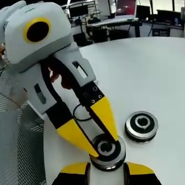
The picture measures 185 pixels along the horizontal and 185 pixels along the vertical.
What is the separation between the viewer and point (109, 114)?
11.9cm

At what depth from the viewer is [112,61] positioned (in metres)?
0.333

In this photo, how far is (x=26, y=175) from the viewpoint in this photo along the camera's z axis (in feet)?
0.363

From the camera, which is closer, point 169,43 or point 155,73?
point 155,73

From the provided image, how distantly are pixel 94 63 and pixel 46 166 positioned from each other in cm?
30.1

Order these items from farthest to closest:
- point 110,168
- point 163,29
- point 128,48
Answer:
1. point 163,29
2. point 128,48
3. point 110,168

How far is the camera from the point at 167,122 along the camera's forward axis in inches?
5.47

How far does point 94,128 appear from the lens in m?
0.161

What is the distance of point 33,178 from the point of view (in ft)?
0.363

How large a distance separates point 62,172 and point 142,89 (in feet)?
0.636

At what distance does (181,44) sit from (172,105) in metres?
0.554

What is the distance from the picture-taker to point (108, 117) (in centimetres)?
11.8

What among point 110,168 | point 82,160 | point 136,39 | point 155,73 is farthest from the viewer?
point 136,39

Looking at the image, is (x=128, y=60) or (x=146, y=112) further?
(x=128, y=60)

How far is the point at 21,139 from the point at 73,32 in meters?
3.653

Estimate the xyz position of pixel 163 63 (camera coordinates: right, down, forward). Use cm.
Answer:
(20.4, -9.4, 28.6)

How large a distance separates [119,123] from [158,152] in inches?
2.73

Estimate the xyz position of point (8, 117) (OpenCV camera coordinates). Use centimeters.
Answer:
(-15.5, 3.9, 16.6)

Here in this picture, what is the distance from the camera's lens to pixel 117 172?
104mm

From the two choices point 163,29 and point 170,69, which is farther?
point 163,29

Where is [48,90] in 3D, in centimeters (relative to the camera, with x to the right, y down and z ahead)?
(-4.7, -0.3, 11.6)

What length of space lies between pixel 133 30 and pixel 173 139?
2287mm

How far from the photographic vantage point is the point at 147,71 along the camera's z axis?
0.850 feet
